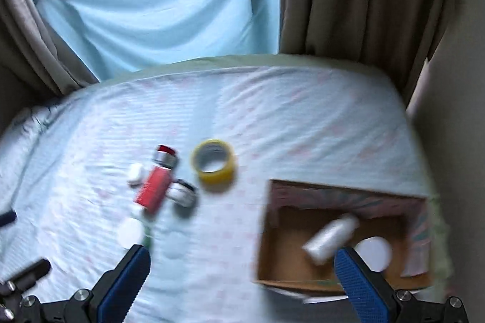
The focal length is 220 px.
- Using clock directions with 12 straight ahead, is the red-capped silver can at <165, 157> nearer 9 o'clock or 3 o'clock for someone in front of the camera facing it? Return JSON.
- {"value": "3 o'clock"}
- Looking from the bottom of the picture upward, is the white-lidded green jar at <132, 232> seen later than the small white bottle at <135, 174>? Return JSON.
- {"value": "no"}
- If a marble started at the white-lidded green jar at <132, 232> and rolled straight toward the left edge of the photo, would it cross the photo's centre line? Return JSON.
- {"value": "no"}
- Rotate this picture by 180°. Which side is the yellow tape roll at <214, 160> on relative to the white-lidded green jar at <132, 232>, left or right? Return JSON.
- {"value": "left"}
